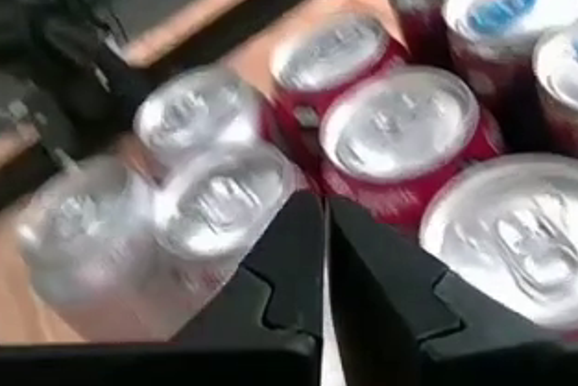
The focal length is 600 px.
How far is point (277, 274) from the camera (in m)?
0.072
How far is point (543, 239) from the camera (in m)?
0.151
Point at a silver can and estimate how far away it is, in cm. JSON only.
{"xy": [85, 226], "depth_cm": 23.6}
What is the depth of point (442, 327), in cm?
6.1
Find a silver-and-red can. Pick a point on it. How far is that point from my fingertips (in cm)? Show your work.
Where the fingertips would meet: at (338, 215), depth ≈ 10.9 cm
Silver-and-red can: at (338, 54), depth ≈ 25.7 cm
Forward = object depth − fingertip depth = 25.7 − 10.9 = 14.8 cm
Right of the fingertips ≈ 1.4 cm
Down from the fingertips ≈ -4.4 cm
Total distance = √(forward² + right² + down²) = √(14.8² + 1.4² + (-4.4)²) = 15.5 cm
